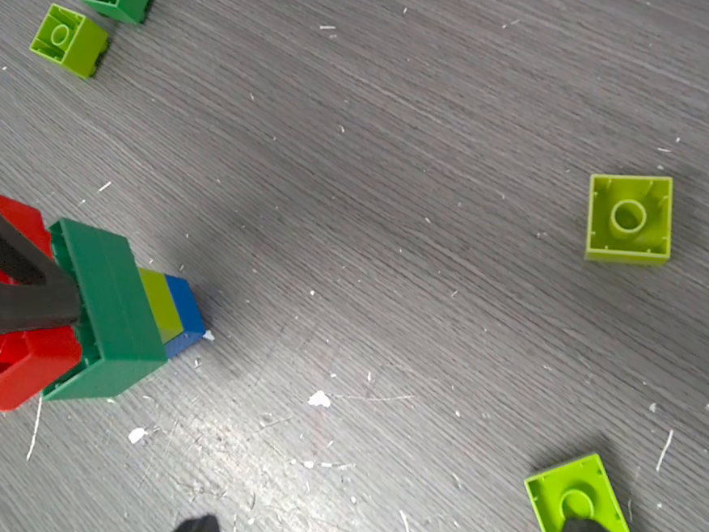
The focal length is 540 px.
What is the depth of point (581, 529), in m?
0.09
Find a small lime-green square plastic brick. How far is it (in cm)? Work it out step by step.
Position in the image: (630, 201)
Endpoints: (627, 262), (631, 176)
Apparent size = sqrt((631 - 627)**2 + (262 - 176)**2) = 86 px
Physical size ~ 3.5 cm
Depth = focal length * physical size / apparent size = 540 * 3.5 / 86 = 22.0 cm
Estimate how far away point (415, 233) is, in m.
0.27
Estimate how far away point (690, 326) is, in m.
0.23
